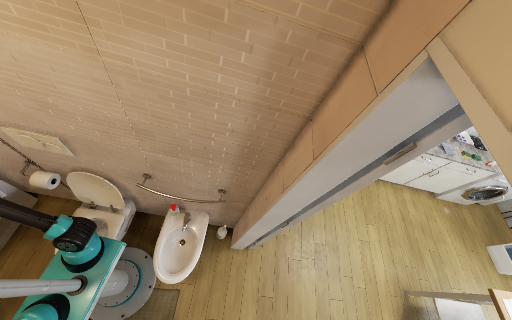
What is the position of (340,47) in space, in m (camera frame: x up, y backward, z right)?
(0.269, -0.478, 0.202)

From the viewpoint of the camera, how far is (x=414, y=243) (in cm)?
262.0

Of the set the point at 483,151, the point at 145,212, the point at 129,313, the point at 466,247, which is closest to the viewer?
the point at 129,313

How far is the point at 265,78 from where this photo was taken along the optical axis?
57.2cm

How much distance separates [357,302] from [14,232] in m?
3.258

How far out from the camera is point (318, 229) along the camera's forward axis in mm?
2390

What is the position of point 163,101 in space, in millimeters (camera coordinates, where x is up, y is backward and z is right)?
(203, -694, -321)

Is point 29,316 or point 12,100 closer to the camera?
point 12,100

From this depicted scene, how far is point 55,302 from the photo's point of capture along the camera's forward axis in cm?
93.8

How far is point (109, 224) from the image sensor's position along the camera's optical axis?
1516 millimetres

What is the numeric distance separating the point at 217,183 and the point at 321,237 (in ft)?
5.560

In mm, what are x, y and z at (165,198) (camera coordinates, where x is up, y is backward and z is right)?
(-303, -1573, -712)

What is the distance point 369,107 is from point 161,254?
67.30 inches

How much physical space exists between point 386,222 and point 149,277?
9.312ft

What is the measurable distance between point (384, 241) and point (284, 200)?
8.017ft

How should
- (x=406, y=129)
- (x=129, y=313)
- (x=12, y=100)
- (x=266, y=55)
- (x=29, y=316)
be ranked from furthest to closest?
(x=129, y=313), (x=29, y=316), (x=12, y=100), (x=266, y=55), (x=406, y=129)

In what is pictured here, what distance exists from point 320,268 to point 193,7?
8.022 feet

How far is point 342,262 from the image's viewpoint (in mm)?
2262

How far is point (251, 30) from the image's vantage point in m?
0.469

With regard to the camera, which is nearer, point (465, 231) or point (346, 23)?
point (346, 23)

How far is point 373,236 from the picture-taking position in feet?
8.280

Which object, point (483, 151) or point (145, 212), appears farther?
point (483, 151)

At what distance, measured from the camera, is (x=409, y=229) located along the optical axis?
2.712 meters
